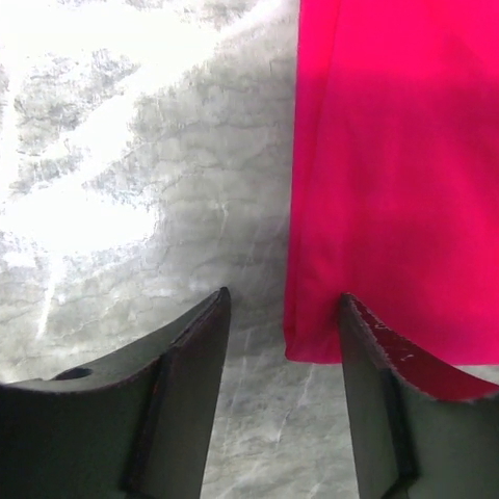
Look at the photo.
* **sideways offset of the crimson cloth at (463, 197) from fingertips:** 2.5 in right
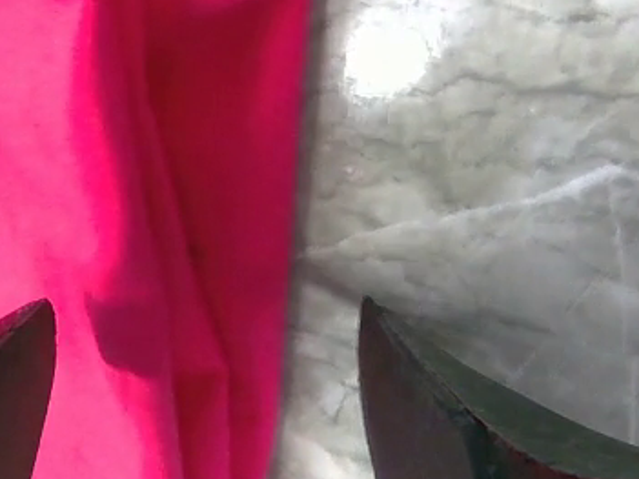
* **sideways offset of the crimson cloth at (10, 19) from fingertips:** 1.3 in left
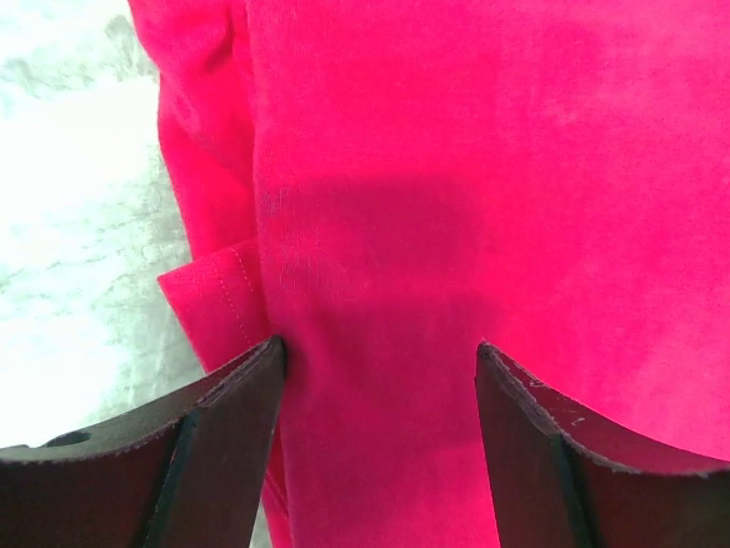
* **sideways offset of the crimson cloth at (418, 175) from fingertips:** 0.4 in right
